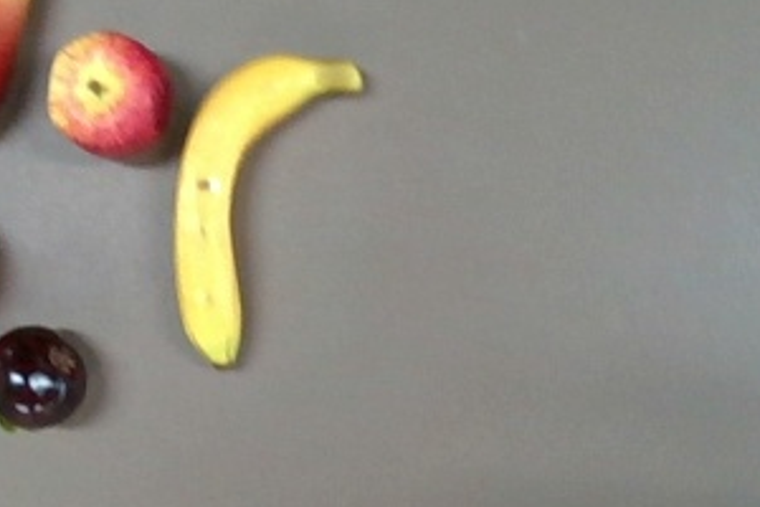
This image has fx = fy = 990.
Could you tell me whether the apple at column 110, row 92 would fit into a gap 4 centimetres wide? Yes or no?
No.
How far are the banana at column 224, row 198 and the apple at column 110, row 92 from each other? Roughly is fine. Say it as you would aloud.
Nine centimetres.
